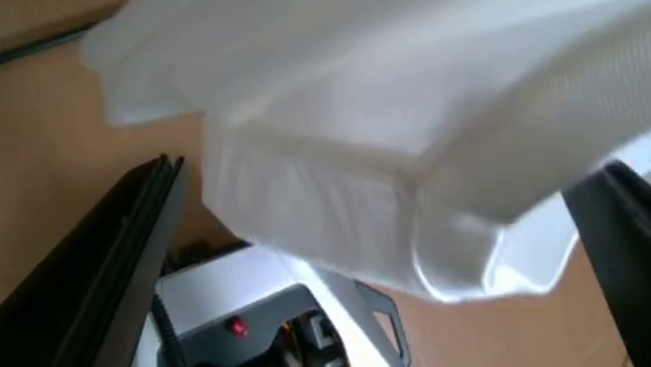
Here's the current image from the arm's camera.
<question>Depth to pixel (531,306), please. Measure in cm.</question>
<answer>146.0 cm.</answer>
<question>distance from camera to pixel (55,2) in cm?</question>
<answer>100.5 cm.</answer>
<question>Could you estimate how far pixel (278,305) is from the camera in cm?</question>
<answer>89.0 cm.</answer>
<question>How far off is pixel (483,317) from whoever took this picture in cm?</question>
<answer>139.3 cm.</answer>
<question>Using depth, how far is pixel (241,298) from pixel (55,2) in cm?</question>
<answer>66.5 cm.</answer>
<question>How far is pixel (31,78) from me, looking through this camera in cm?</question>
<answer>98.3 cm.</answer>
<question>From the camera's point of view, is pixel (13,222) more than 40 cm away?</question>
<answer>Yes.</answer>
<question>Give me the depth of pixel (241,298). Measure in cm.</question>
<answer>86.2 cm.</answer>
